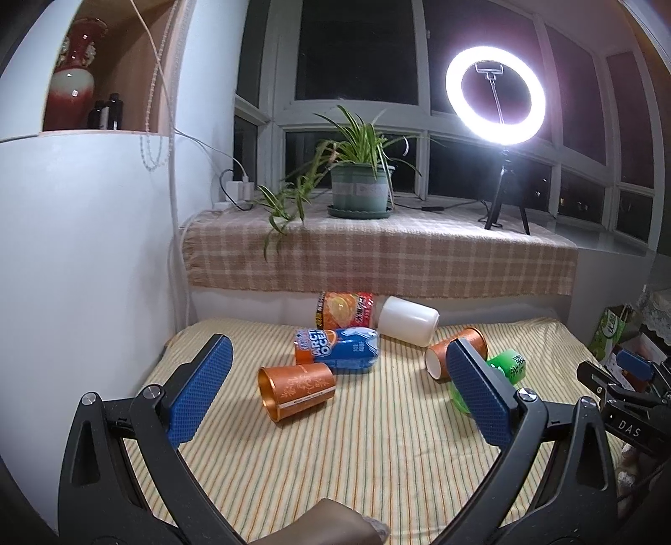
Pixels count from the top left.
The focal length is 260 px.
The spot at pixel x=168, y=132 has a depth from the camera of 0.38 metres.
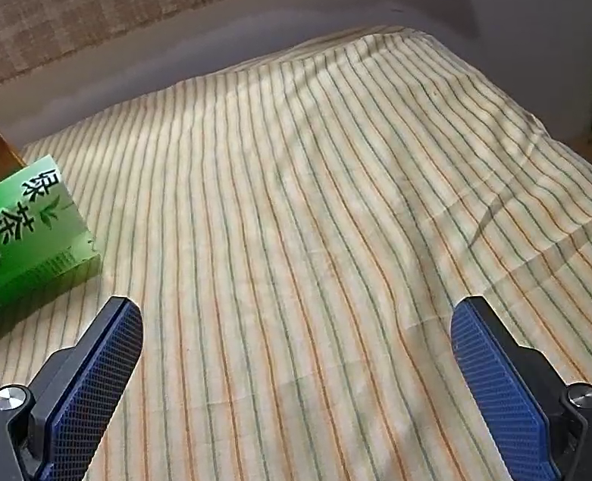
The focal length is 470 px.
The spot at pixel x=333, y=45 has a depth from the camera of 0.37 metres.
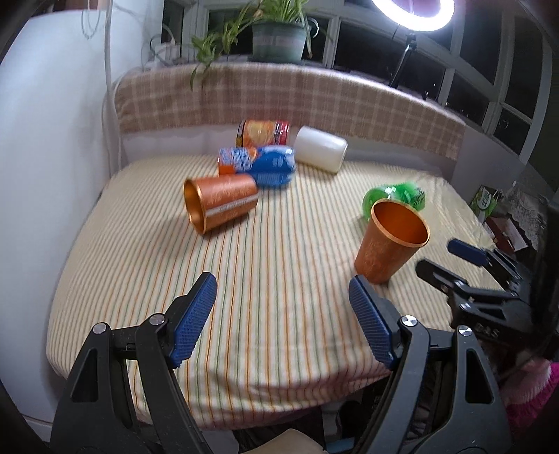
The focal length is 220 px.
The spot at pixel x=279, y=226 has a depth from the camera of 0.29 metres.
